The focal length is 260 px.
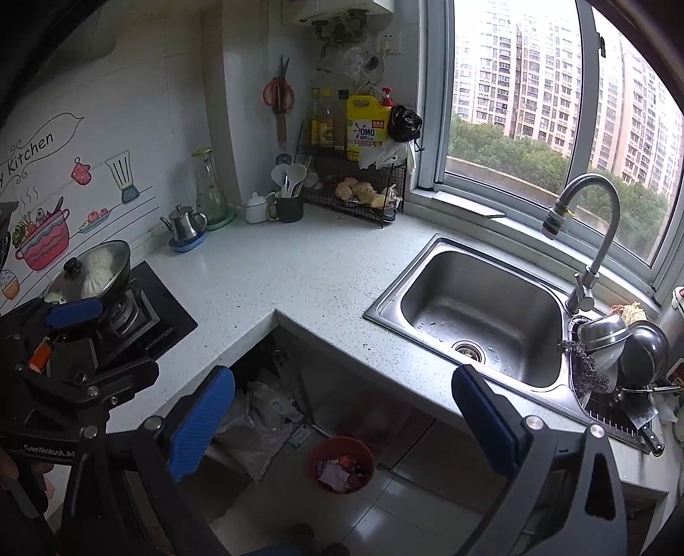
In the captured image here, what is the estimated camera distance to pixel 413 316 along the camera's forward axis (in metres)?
0.65

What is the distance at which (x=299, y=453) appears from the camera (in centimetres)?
91.3

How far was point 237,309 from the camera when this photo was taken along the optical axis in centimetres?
49.2

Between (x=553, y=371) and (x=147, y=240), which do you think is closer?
(x=553, y=371)

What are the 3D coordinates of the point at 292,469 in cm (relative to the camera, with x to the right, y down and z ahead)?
(-20.6, 72.6, 85.9)

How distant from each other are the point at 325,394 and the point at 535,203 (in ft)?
2.80

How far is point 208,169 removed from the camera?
24.91 inches

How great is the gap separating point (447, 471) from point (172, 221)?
1.05 meters

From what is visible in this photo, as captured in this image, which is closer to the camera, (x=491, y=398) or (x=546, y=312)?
(x=491, y=398)

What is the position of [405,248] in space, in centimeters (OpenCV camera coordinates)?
(16.0, -11.0, 65.2)

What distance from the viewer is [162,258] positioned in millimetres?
639

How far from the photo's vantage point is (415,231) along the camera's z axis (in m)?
0.72

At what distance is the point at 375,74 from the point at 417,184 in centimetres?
39.7

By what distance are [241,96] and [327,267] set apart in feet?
1.92

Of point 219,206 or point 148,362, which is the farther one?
point 219,206

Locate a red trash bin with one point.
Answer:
(340, 464)

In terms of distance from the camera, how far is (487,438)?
0.236ft

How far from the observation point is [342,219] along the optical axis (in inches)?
30.44
